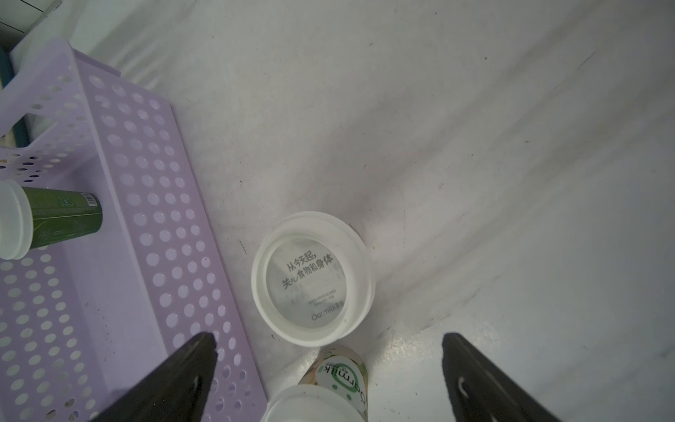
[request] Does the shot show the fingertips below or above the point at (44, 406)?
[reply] above
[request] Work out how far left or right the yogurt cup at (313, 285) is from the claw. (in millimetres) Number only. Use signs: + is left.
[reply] 10
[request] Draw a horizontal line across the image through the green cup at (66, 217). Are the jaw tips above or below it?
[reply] below
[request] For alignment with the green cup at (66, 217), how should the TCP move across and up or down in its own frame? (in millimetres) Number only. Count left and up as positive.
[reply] [279, -30]
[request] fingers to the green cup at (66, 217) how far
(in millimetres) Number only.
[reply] 321
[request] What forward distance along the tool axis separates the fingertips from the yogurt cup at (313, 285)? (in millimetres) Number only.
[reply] 44
